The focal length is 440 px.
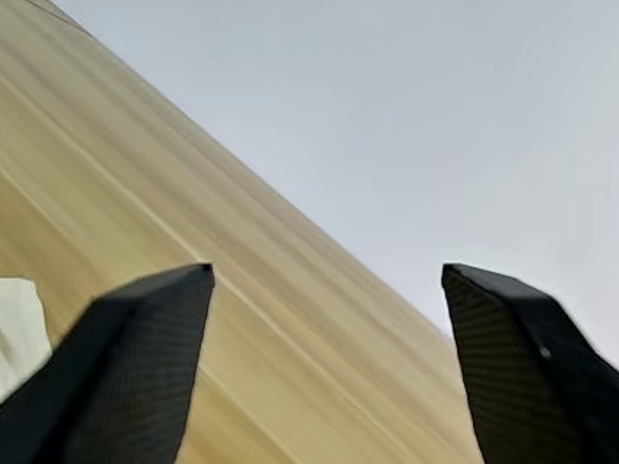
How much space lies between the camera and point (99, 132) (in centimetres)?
43.4

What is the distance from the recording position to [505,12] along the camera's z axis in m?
0.491

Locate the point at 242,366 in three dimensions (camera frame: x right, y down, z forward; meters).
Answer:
(-0.048, 0.096, 0.307)

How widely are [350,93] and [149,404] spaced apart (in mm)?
524

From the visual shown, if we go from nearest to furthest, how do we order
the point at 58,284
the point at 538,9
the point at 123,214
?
1. the point at 58,284
2. the point at 123,214
3. the point at 538,9

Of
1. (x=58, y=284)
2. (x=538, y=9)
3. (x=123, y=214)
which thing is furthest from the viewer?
(x=538, y=9)

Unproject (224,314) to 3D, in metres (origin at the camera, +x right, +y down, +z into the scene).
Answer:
(-0.067, 0.066, 0.344)

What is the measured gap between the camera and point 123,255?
31.1cm

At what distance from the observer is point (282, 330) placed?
1.228 ft

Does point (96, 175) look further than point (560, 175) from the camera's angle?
No

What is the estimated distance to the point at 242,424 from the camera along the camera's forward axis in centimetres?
26.6

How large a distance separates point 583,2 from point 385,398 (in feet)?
1.478

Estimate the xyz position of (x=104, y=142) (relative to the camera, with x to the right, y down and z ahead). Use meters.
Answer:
(-0.201, -0.088, 0.423)

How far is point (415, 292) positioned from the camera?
0.605 metres

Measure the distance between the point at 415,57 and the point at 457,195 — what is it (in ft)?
0.563

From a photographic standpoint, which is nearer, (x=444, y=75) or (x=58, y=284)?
(x=58, y=284)

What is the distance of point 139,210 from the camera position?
367 mm

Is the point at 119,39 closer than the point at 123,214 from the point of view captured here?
No

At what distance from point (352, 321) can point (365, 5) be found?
36.1cm

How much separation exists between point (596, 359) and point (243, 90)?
56.8 centimetres

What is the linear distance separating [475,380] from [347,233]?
52.2 centimetres

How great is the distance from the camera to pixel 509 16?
1.613ft

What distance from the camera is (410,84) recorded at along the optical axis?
0.530m
